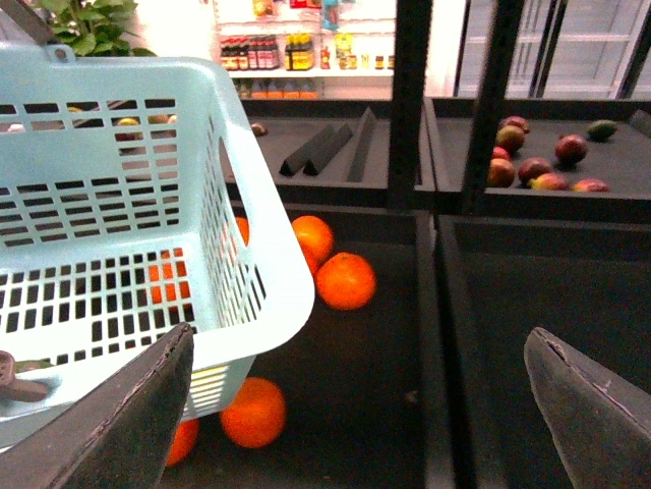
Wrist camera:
distance camera the surface at (274,416)
Report lengths in cm. Return JSON.
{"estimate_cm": 42.7}
Camera-to-surface at (193,251) range, in cm? Return JSON.
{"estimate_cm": 44.1}
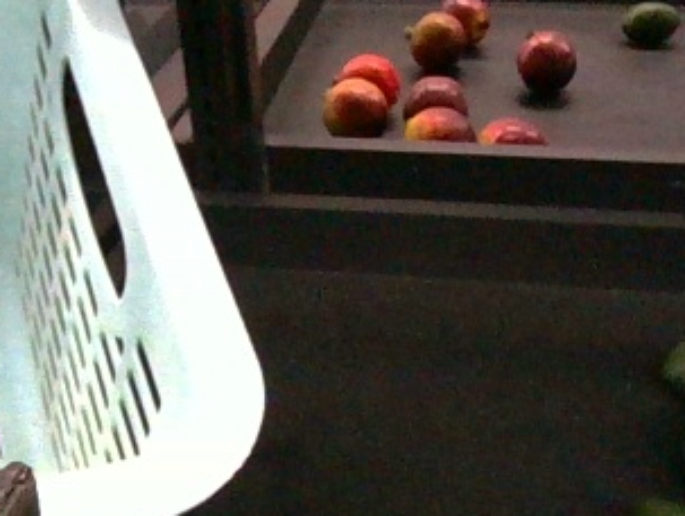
distance camera the surface at (299,23)
Report lengths in cm. Return JSON.
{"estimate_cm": 136.1}
Camera-to-surface at (435,143) range, in cm? Return JSON.
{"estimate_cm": 93.5}
